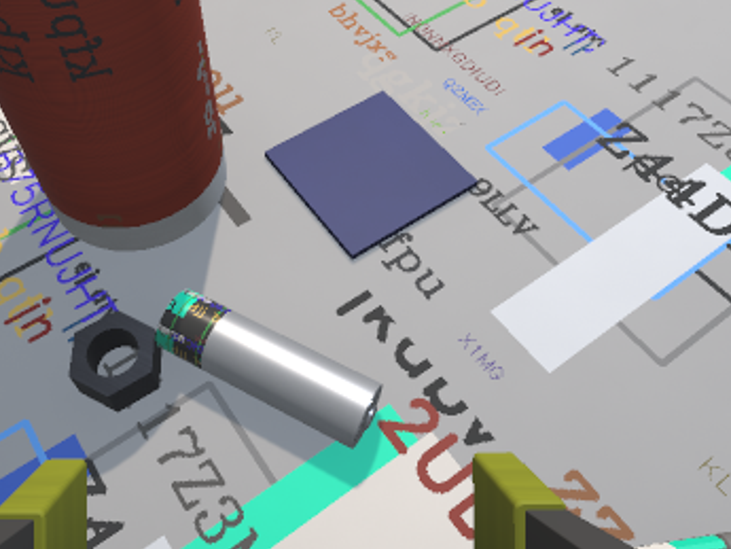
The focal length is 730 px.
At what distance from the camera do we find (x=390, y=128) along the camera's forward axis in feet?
0.952

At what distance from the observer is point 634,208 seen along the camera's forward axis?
28.0 cm

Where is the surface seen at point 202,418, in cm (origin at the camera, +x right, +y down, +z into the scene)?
(-5.2, 4.5, 22.8)

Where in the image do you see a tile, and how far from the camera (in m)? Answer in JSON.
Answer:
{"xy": [369, 172], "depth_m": 0.278}

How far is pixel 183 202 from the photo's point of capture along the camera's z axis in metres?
0.248

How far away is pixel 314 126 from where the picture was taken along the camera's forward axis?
0.289 metres

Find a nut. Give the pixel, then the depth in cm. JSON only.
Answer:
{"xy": [100, 346], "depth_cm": 23.1}

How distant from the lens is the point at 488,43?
323 millimetres

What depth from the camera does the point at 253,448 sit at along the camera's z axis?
22.5 cm

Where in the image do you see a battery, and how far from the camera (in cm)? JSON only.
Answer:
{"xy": [270, 367], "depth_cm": 21.6}

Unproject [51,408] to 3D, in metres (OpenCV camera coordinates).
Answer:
(-0.100, 0.043, 0.227)

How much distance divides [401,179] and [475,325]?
0.064m

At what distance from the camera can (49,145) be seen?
8.24 inches

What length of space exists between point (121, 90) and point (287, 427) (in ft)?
0.371

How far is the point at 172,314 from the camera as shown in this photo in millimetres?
223
